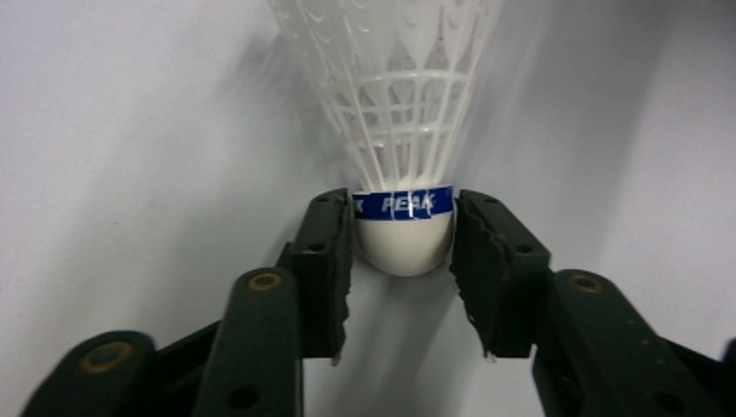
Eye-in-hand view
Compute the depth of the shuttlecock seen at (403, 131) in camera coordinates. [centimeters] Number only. 7.6
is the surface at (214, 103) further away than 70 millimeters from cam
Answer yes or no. yes
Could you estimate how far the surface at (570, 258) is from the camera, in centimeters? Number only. 11.6
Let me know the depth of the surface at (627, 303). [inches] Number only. 2.4
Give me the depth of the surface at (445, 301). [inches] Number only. 4.4
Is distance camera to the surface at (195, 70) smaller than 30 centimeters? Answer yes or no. yes
